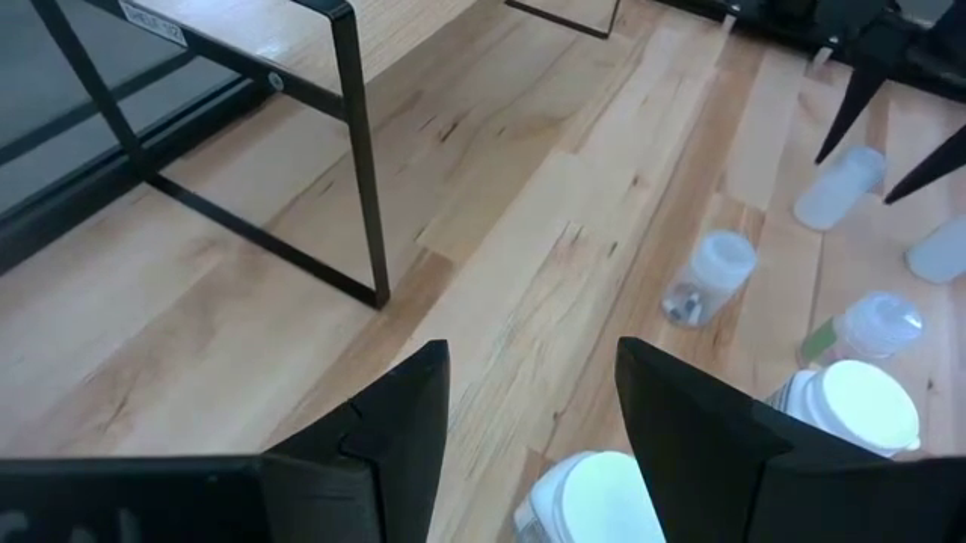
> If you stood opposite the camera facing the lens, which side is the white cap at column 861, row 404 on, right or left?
Left
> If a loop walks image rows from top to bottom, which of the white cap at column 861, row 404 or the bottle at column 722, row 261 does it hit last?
The white cap
